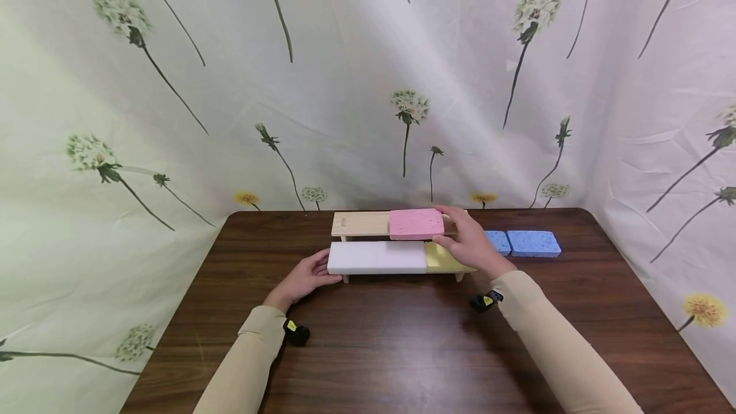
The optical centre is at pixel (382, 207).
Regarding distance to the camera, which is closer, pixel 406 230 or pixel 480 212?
pixel 406 230

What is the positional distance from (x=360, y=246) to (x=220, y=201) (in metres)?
0.40

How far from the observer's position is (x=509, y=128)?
0.55 metres

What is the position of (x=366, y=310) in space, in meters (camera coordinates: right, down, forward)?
(-0.032, 0.236, 0.568)

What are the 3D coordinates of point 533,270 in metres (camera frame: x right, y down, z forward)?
(0.345, 0.160, 0.625)

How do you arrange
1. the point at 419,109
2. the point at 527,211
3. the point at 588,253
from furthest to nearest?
the point at 527,211 > the point at 588,253 > the point at 419,109

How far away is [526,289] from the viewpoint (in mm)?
422

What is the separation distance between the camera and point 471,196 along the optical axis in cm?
71.4

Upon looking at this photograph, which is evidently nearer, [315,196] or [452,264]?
[452,264]

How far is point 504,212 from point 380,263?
0.41 m

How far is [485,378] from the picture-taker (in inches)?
18.62

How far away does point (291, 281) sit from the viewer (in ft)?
1.78

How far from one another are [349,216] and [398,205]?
0.20 meters

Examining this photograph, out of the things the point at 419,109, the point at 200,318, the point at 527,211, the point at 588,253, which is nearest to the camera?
the point at 419,109

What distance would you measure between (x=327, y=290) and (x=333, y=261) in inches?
3.54

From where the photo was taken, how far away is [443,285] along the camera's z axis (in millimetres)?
605

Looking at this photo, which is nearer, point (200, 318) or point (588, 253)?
point (200, 318)

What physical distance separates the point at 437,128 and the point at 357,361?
0.49 meters

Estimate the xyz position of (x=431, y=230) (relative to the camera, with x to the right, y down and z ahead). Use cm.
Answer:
(9.4, 4.8, 51.9)

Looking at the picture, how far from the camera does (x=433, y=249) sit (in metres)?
0.58

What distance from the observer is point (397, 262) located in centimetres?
57.2

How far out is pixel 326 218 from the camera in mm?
752

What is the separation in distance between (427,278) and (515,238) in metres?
0.24
